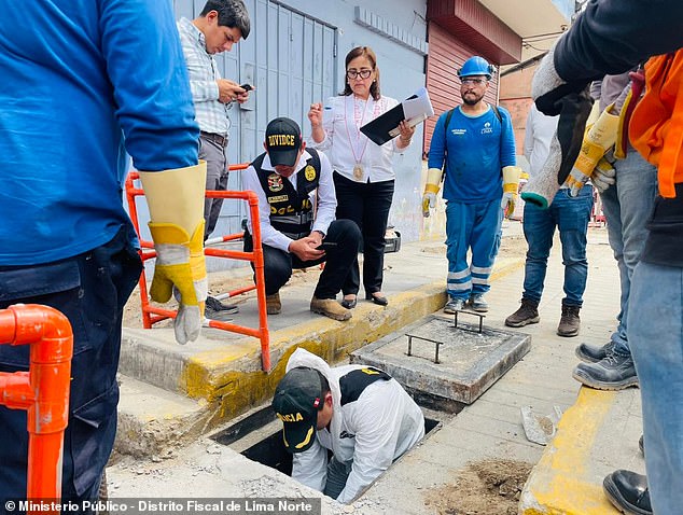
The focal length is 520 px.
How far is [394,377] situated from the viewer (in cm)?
337

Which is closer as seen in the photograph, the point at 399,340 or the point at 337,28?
the point at 399,340

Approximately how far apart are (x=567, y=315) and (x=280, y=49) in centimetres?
420

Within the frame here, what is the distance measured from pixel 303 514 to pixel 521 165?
19.4 m

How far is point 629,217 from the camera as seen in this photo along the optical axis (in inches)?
80.3

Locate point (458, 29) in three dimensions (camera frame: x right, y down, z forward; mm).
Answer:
(2306, -4496, 10227)

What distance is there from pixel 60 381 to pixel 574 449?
72.5 inches

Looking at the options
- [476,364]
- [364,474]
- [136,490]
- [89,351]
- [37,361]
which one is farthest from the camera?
[476,364]

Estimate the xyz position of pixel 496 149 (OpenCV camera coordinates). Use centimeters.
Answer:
(130, -91, 436)

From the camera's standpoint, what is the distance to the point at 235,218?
5.67 metres

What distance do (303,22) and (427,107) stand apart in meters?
3.28

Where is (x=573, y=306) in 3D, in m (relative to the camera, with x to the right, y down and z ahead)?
(1.91, 0.40, 4.26)

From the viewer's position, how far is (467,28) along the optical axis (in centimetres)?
1019

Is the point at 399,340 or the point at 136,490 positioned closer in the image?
the point at 136,490

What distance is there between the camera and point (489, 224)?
4469 mm

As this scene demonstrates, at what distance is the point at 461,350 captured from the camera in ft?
12.1

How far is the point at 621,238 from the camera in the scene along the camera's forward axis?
8.53 ft

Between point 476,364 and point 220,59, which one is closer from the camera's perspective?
point 476,364

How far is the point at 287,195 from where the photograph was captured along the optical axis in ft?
11.5

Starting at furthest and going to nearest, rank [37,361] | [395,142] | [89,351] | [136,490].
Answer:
[395,142], [136,490], [89,351], [37,361]

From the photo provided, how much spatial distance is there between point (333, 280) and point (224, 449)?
148 centimetres

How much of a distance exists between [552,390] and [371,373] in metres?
1.24

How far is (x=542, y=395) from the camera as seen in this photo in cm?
322
